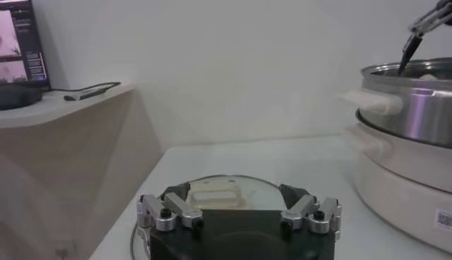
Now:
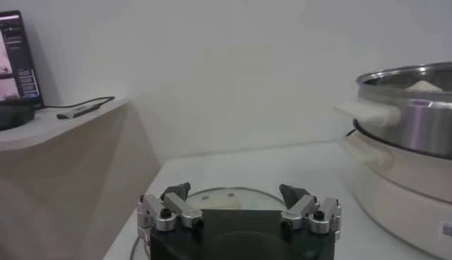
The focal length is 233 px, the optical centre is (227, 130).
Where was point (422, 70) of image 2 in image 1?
[428, 64]
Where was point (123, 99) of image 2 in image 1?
[129, 86]
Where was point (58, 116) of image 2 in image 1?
[65, 97]
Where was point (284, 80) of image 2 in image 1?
[289, 71]
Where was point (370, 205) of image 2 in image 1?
[368, 195]
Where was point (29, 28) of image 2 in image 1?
[38, 13]
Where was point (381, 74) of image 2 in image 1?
[386, 67]
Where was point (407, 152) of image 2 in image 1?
[408, 141]
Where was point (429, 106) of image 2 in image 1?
[432, 95]
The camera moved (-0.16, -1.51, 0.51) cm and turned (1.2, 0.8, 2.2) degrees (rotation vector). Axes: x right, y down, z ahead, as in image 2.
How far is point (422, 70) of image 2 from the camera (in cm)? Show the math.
In image 1: (428, 64)
Lens distortion: small
Corrected for the turn = (428, 64) rotated by (-1.2, -0.8, -2.2) degrees = (419, 63)
Shift in y = 63 - 70 = -7 px, too small to triangulate
Depth by eye: about 41.1 cm
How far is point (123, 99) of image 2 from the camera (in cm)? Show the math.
In image 1: (129, 86)
Lens distortion: small
Corrected for the turn = (129, 86) rotated by (-1.2, -0.8, -2.2) degrees = (124, 95)
Shift in y = 95 - 99 = -4 px, too small to triangulate
Depth by eye: about 65.3 cm
